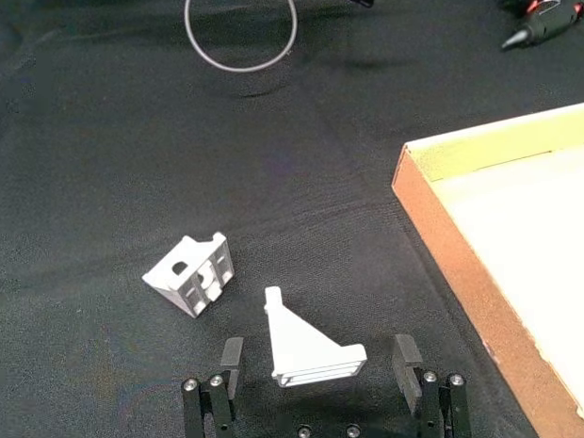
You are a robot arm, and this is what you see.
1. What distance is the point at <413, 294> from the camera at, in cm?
The point at <413, 294> lies at roughly 21.1cm from the camera.
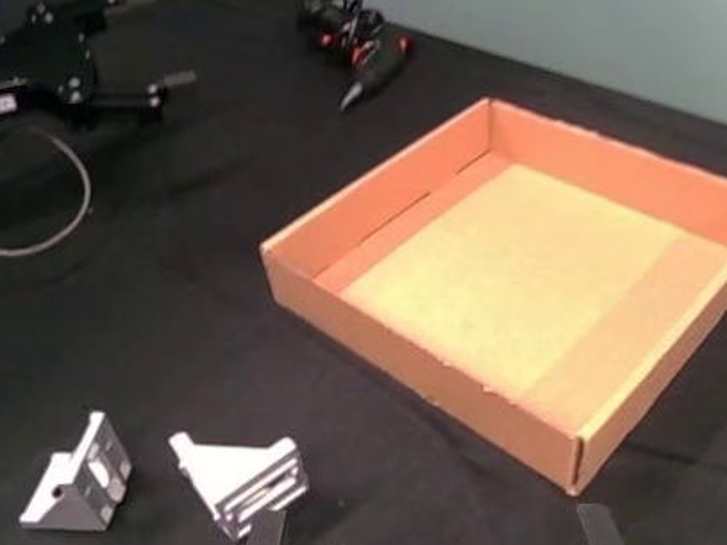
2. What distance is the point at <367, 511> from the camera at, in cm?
The point at <367, 511> lies at roughly 29.8cm from the camera.
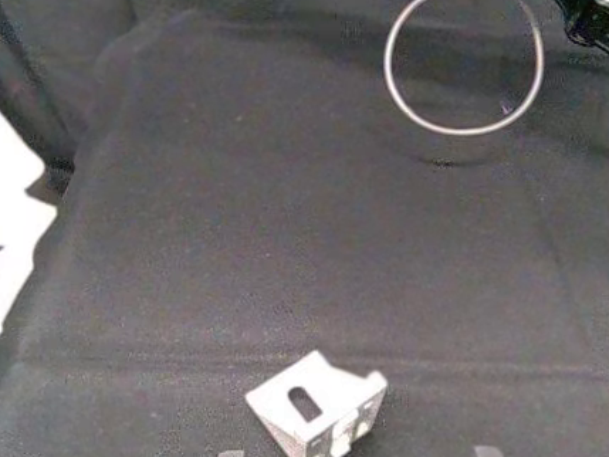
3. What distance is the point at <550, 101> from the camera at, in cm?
The point at <550, 101> lies at roughly 36.5cm from the camera.
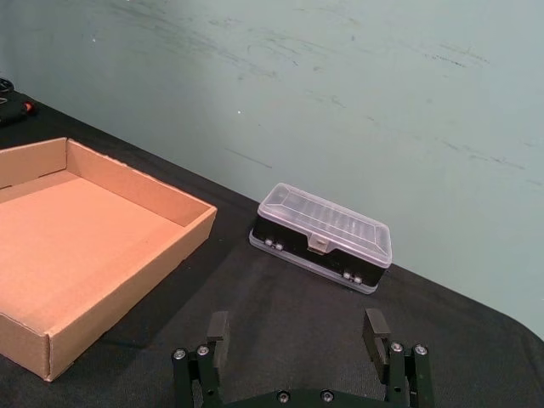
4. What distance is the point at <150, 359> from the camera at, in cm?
The point at <150, 359> lies at roughly 22.7cm from the camera.
